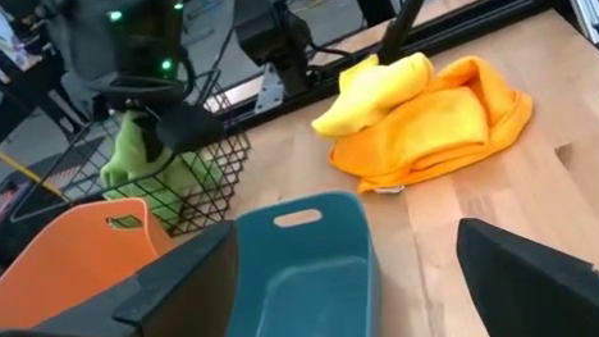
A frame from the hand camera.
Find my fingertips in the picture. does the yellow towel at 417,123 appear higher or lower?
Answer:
Higher
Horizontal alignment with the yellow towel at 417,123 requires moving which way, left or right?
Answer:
Right
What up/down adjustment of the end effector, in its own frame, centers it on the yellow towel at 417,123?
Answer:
Down: 1.8 inches
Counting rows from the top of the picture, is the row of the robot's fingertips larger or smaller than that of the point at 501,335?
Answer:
Smaller
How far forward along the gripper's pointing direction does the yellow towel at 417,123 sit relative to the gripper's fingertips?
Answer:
13.3 inches
